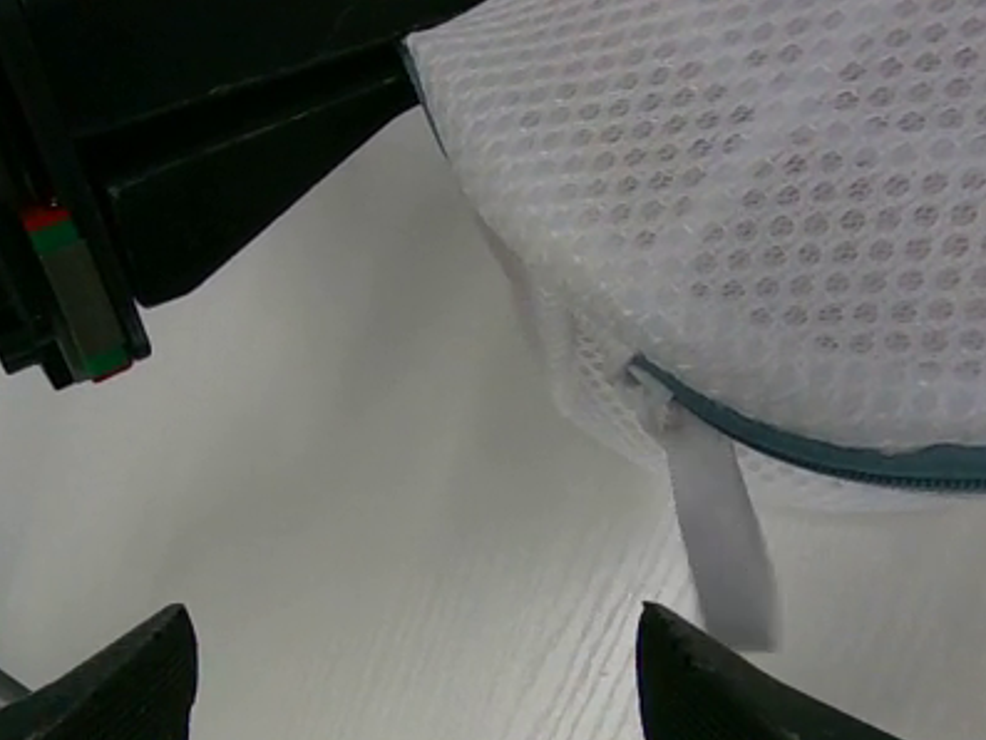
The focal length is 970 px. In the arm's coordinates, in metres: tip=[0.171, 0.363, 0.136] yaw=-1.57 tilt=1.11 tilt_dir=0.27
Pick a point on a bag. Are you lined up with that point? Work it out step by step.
Bag: at (845, 182)
Going straight down, the gripper lands at: (645, 647)
Gap right in the picture ≈ 0.067 m
Gap up in the picture ≈ 0.051 m
Picture right, in the arm's axes = (cos(yaw), sin(yaw)) = (cos(-1.57), sin(-1.57)) = (0.001, -1.000)
Picture up, in the arm's axes = (-sin(yaw), cos(yaw)) = (1.000, 0.001)
Move = gap right * picture right + gap up * picture up = 0.067 * (0.001, -1.000) + 0.051 * (1.000, 0.001) = (0.051, -0.067) m
Goal = tip + move = (0.171, 0.363) + (0.051, -0.067) = (0.222, 0.296) m
Length of the move = sqrt(0.051^2 + (-0.067)^2) = 0.084 m
Lined up (within 0.02 m)? 0.084 >= 0.02, so no
